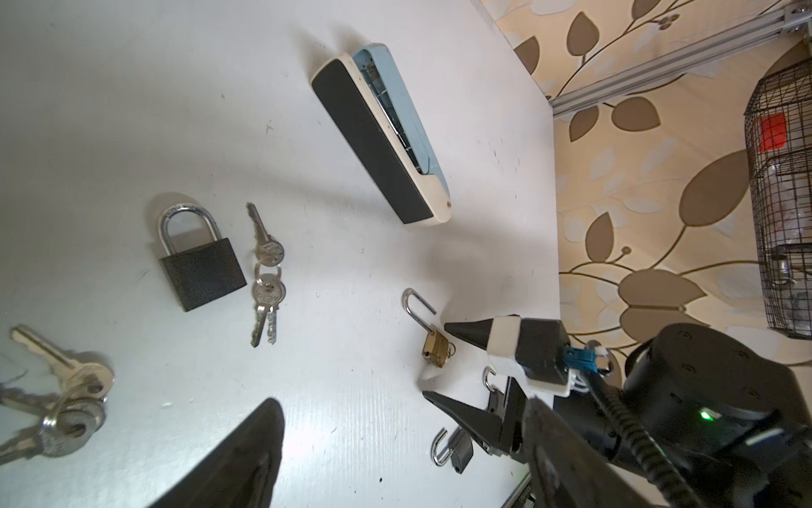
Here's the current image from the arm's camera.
Q: distance from the key at pixel column 86, row 378 to the blue-grey stapler at pixel column 359, row 87 (cm)?
A: 20.9 centimetres
Q: Looking at the picture, what's the actual width of the blue-grey stapler at pixel column 359, row 87 (cm)?
A: 6.5 centimetres
Q: Could you figure out which of the black padlock at pixel column 204, row 272 and the blue-grey stapler at pixel column 359, row 87 is farther away?
A: the blue-grey stapler
Q: What's the z-distance of the brass padlock at pixel column 438, row 350 from the camera (cm)?
A: 29.5 centimetres
